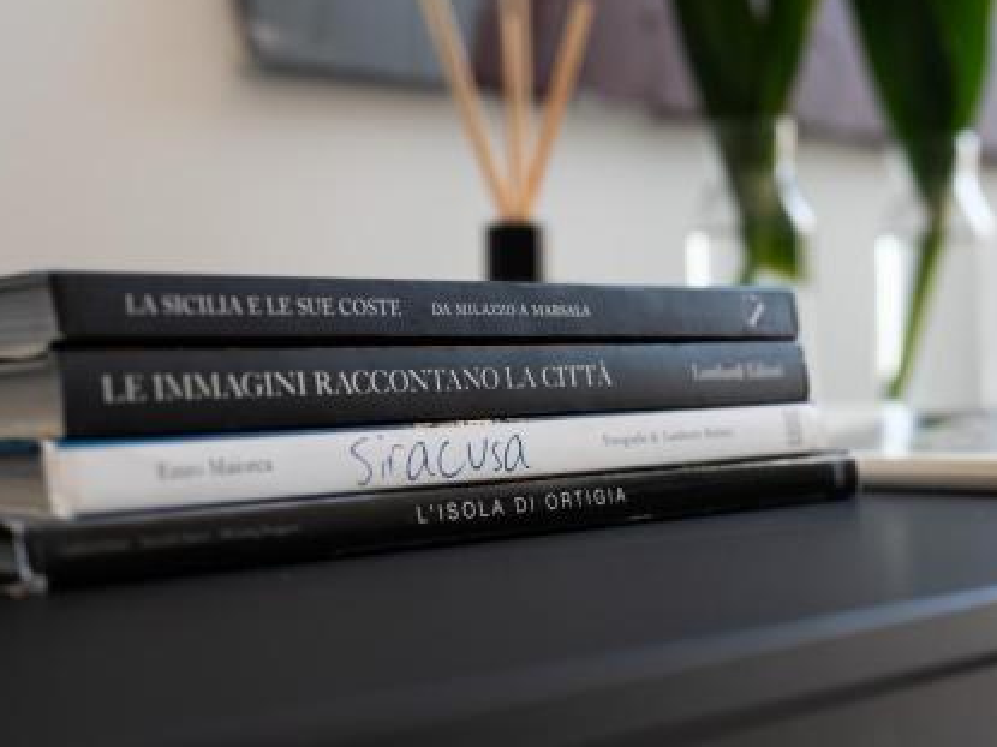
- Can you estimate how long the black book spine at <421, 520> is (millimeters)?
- I'd say 282 mm.
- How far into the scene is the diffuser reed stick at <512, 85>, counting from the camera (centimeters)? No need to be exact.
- Roughly 129 cm from the viewpoint.
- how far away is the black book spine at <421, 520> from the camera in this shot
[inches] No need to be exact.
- The depth is 32 in.
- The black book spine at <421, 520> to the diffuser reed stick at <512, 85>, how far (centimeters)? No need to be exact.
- roughly 53 cm
